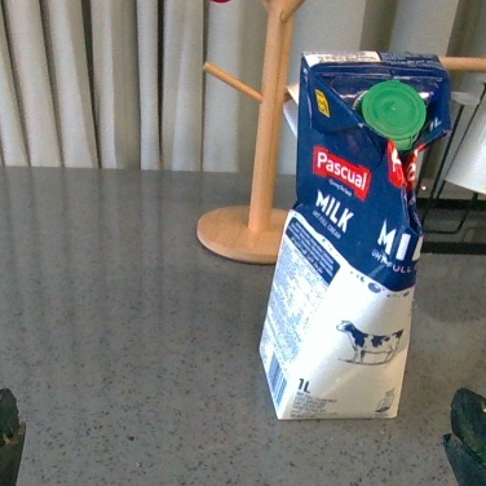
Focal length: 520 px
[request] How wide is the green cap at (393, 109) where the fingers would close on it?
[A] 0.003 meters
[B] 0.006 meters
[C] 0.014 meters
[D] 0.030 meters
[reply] D
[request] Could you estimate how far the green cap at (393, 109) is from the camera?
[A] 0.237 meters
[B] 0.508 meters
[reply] A
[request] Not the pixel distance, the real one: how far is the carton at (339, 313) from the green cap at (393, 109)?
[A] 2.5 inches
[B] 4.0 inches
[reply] B
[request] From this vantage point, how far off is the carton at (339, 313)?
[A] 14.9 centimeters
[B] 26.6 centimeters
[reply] B
